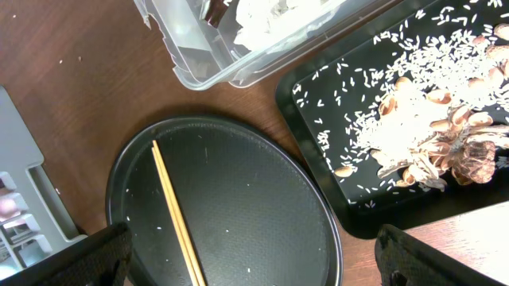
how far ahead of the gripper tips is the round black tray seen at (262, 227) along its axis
About 0.190 m, forward only.
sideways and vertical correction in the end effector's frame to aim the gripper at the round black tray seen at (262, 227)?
The gripper should go 0.013 m right and 0.171 m down.
